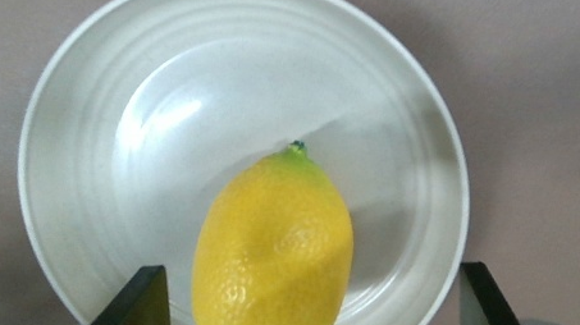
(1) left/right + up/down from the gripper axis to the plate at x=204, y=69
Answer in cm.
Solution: Move 5.4 centimetres left and 6.2 centimetres up.
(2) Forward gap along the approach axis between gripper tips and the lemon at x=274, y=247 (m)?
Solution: Around 0.012 metres forward.
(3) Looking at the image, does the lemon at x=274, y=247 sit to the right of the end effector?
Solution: No.
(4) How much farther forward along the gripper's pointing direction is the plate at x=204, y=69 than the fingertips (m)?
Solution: It's 0.069 metres.
